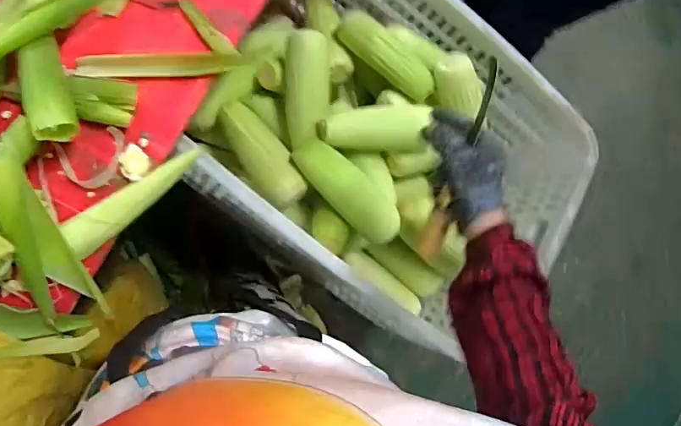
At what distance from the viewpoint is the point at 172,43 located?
1.674 feet

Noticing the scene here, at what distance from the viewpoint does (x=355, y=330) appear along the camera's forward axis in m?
1.448

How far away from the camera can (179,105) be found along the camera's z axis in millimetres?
515

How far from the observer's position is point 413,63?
0.781 metres

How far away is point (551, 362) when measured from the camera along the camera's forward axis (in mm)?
408

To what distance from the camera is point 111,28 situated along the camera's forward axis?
0.497 m

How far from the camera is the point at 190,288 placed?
48.33 inches

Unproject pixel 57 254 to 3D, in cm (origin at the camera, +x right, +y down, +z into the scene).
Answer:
(-26.1, 4.5, 43.6)

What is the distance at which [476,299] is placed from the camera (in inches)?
18.58

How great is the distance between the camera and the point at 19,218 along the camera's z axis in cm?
40.5

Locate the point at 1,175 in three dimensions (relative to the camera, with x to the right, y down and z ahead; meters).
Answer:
(-0.295, -0.026, 0.386)
